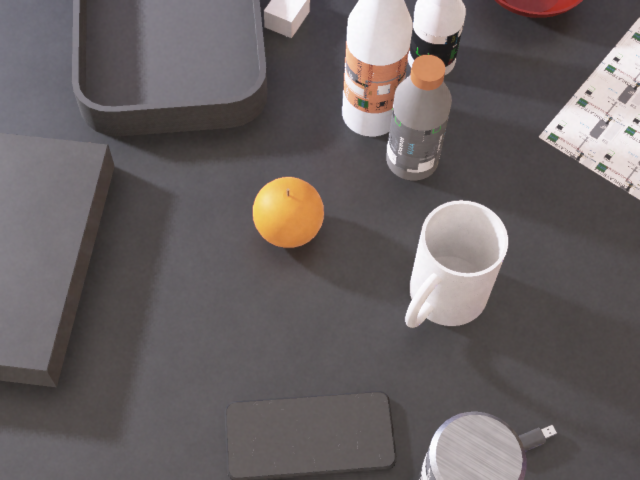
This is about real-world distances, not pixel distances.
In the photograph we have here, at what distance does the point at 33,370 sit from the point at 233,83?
374 millimetres

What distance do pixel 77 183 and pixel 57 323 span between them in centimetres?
14.6

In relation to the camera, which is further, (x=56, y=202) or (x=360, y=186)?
(x=360, y=186)

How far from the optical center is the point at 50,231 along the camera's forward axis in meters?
0.920

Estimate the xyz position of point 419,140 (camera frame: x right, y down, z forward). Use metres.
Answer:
(0.094, -0.094, 0.939)

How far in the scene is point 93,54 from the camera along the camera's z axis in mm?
1068

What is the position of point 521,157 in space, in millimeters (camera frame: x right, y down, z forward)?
(206, -84, 1017)

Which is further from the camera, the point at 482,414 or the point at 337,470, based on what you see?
the point at 337,470

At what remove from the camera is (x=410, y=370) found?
90.2cm

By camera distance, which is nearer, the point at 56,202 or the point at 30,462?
the point at 30,462

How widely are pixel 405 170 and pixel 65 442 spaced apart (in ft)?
1.351

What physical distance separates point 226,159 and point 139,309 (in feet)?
0.602

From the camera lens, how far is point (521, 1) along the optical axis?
43.84 inches

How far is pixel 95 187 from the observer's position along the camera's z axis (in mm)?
944

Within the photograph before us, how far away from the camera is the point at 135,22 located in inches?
42.92

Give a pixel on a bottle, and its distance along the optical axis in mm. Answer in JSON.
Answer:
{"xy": [419, 120], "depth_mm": 912}

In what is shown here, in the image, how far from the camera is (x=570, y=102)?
3.449 feet

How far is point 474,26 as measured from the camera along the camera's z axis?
3.609 feet
